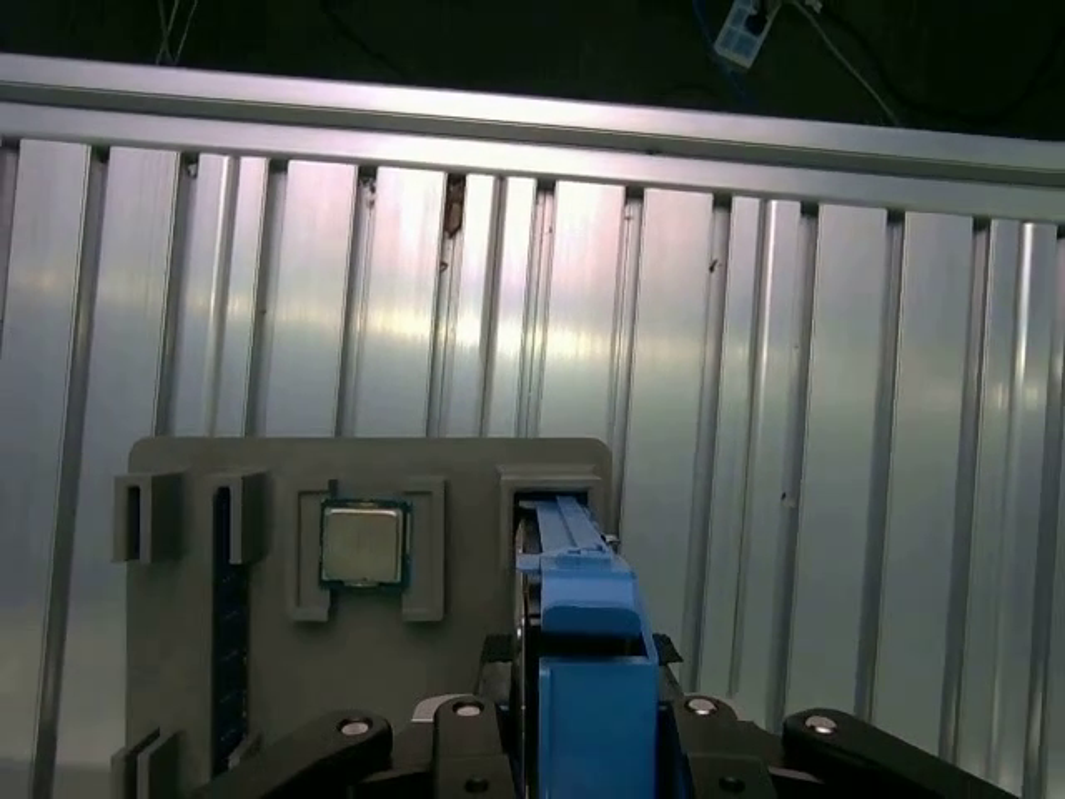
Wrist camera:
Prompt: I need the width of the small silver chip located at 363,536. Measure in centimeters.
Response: Probably around 3.3 centimeters.

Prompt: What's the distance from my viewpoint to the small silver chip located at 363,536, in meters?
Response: 0.269 meters or so.

